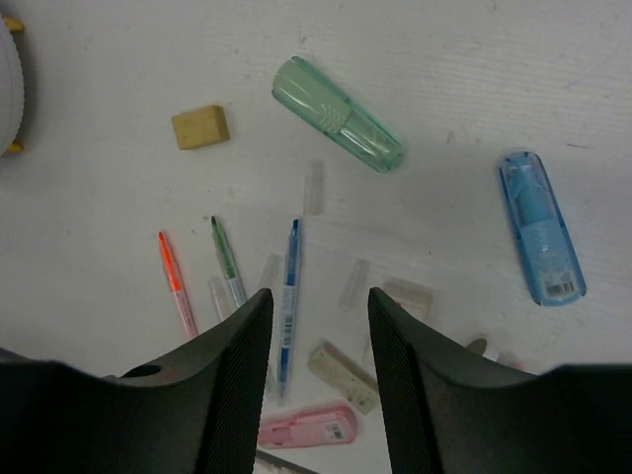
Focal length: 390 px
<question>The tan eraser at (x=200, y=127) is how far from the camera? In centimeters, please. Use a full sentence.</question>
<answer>Relative to the camera, the tan eraser at (x=200, y=127) sits at a depth of 24.5 centimeters.</answer>
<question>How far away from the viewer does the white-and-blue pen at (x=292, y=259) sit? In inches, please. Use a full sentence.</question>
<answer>The distance between the lens and the white-and-blue pen at (x=292, y=259) is 10.2 inches.</answer>
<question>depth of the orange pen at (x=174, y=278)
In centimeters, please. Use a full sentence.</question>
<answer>Measured from the camera, the orange pen at (x=174, y=278) is 29.3 centimeters away.</answer>
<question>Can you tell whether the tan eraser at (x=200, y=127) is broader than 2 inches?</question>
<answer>no</answer>
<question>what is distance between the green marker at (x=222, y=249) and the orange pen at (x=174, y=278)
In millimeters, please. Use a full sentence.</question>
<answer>The distance of the green marker at (x=222, y=249) from the orange pen at (x=174, y=278) is about 52 millimeters.</answer>
